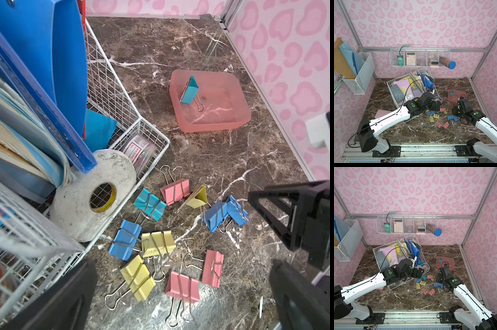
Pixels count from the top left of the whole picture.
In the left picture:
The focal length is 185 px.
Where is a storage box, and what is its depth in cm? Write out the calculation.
Pixel: (222, 119)
Endpoints: (207, 71), (211, 131)
Size in the image = √((211 − 207)² + (131 − 71)²) = 60 px
True size ≈ 15.2 cm
Distance = focal length × true size ÷ size in the image = 185 × 15.2 ÷ 60 = 46.9 cm
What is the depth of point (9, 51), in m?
0.12
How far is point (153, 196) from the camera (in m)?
0.33
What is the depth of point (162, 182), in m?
0.35
